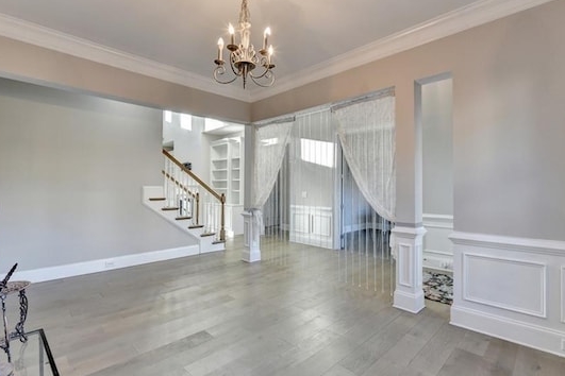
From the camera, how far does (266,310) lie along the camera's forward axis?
3.18m

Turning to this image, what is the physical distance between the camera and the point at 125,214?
16.6 ft

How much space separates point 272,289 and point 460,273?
2.25 m

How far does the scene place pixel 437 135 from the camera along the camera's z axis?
4.75 m

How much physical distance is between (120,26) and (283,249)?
462 centimetres

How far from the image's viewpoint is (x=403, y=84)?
10.2 ft

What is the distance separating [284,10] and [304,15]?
0.22 meters

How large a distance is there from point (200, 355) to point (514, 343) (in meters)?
2.74

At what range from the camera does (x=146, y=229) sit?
17.3ft

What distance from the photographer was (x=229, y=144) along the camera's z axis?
8684mm

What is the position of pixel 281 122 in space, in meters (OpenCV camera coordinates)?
(0.00, -1.10, 4.72)

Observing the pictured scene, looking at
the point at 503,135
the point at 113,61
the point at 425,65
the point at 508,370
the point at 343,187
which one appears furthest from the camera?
the point at 343,187

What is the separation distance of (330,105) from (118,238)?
4185mm

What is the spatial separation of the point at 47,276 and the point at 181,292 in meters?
2.24

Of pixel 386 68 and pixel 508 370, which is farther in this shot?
pixel 386 68

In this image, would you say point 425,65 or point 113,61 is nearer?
point 425,65

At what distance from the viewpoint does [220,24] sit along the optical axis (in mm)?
2989

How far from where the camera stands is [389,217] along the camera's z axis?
329 centimetres

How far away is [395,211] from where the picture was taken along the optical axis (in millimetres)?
3231

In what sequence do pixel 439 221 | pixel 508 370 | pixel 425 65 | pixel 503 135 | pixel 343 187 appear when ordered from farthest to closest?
pixel 343 187, pixel 439 221, pixel 425 65, pixel 503 135, pixel 508 370

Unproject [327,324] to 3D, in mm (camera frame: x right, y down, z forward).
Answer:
(464, 1394, 2848)

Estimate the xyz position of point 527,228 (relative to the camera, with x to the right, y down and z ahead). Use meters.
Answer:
(2.18, 0.36, 2.39)

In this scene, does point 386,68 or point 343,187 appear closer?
point 386,68
